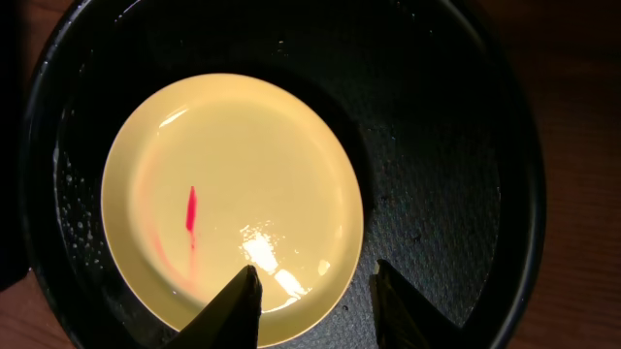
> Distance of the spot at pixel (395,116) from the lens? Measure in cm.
Approximately 19.4 centimetres.
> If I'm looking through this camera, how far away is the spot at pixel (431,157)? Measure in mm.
193 millimetres or so.
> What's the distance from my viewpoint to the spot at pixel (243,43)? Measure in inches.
That's 8.1 inches.
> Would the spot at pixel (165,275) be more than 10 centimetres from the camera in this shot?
yes
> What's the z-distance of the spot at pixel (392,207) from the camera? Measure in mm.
Depth: 201 millimetres.
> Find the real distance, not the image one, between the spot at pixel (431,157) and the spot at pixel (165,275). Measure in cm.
Roughly 20.8 centimetres.
